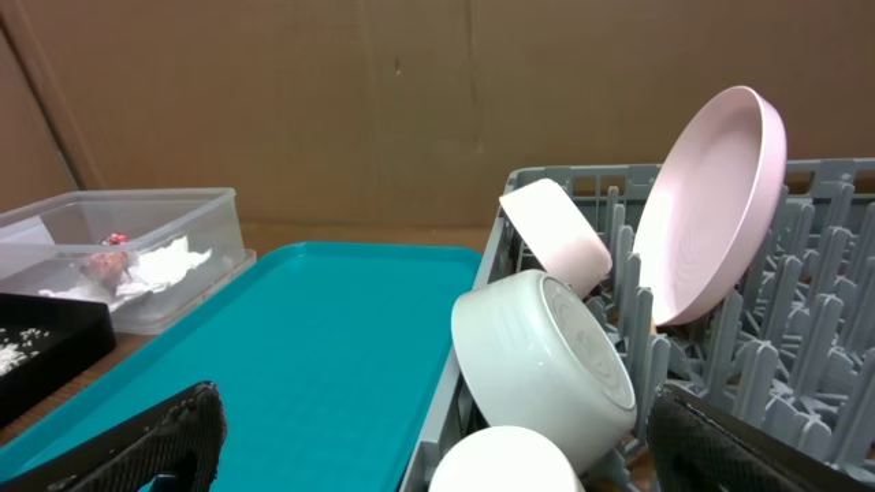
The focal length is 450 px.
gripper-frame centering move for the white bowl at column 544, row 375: Right by 0.05 metres / down by 0.07 metres
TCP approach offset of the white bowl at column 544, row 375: 0.09 metres
